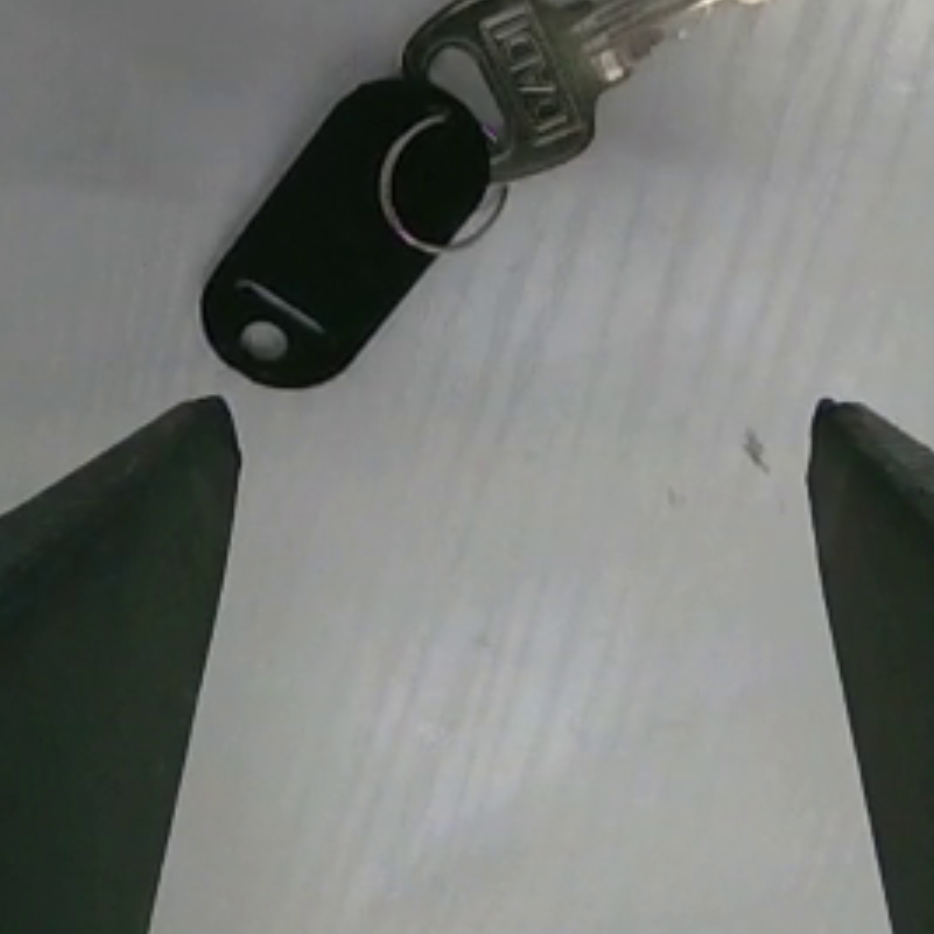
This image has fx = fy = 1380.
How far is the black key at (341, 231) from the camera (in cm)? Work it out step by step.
Physical size ≈ 2.2 cm
Edges: (280, 182), (411, 287)
Size in pixels = sqrt((411 - 280)^2 + (287 - 182)^2) = 168 px
Distance = focal length * physical size / size in pixels = 1380 * 2.2 / 168 = 18.1 cm
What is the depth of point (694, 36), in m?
0.17
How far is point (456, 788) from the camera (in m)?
0.22
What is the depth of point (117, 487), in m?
0.11
